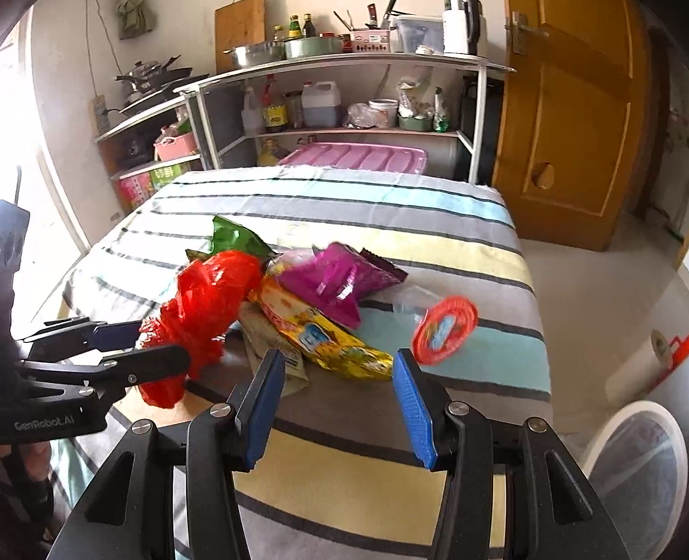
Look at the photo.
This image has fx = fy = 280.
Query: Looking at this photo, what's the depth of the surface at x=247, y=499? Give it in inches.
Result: approximately 4.2 in
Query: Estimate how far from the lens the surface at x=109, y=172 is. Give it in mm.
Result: approximately 1003 mm
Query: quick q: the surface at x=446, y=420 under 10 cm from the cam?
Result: yes
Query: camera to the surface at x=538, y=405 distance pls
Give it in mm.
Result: approximately 132 mm
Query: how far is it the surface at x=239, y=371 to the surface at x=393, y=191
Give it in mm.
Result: approximately 273 mm
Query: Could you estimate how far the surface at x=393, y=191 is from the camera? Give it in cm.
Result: approximately 33.5 cm
